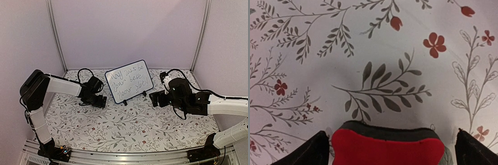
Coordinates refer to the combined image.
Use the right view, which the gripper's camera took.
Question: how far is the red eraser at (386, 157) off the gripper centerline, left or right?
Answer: left: 0.003 m

